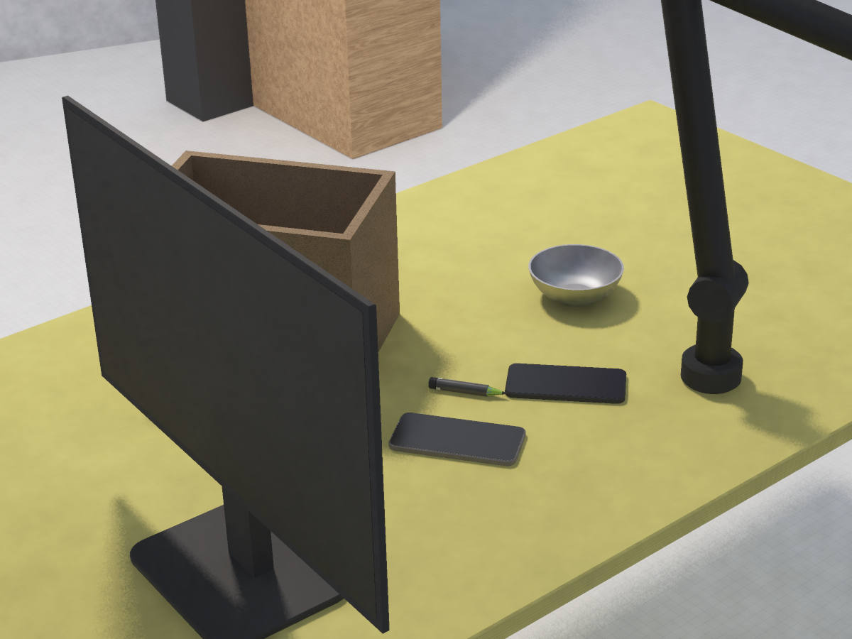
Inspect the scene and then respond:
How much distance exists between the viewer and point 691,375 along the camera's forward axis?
209.9cm

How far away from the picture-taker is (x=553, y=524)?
1877mm

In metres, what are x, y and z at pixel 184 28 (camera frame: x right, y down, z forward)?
(-0.684, -0.827, 4.647)

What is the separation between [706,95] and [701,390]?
1.285 feet

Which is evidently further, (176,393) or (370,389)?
(176,393)

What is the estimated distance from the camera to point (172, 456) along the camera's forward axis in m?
2.007

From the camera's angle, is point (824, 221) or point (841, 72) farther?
point (841, 72)

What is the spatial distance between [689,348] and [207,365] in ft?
2.379

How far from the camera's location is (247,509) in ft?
5.640

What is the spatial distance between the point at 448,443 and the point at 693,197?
1.388 feet

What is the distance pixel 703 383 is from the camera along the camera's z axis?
2.093 meters

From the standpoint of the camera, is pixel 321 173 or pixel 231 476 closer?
pixel 231 476

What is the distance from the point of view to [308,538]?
161.5 centimetres

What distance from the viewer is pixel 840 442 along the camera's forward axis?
80.49 inches

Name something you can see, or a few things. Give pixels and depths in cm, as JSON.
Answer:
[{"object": "bowl", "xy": [576, 273], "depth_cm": 236.0}, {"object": "phone", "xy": [566, 383], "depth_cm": 211.5}]

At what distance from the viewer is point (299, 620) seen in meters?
1.739

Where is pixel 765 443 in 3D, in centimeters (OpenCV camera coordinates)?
(41.6, 15.2, 200.6)

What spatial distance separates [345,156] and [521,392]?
2519mm
